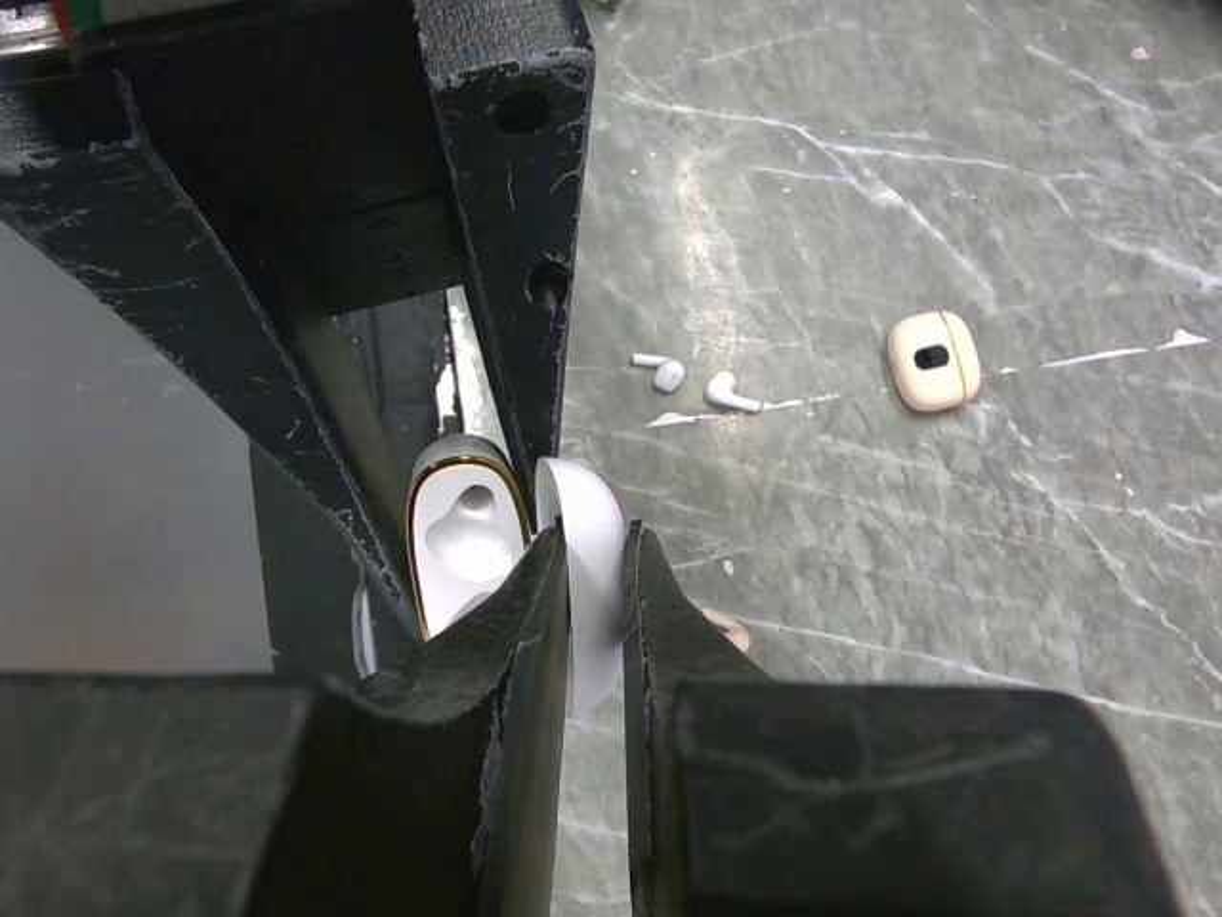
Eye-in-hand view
The distance from the camera to the white stemmed earbud at pixel [718, 392] is 41.4 cm.
From the image, the width of the beige case at pixel [930, 348] is estimated at 4.6 cm.
